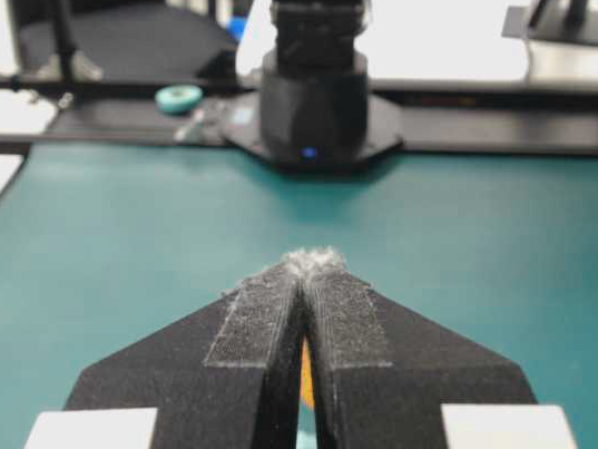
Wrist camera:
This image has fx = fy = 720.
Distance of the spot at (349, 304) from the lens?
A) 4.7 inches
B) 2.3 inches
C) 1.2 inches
A

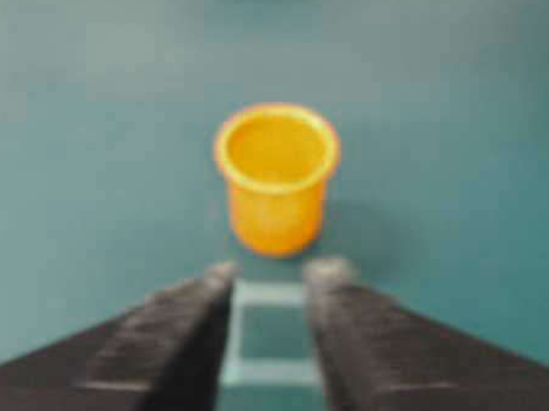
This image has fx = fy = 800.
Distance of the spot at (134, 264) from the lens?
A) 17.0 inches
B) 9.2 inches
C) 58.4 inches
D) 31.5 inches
A

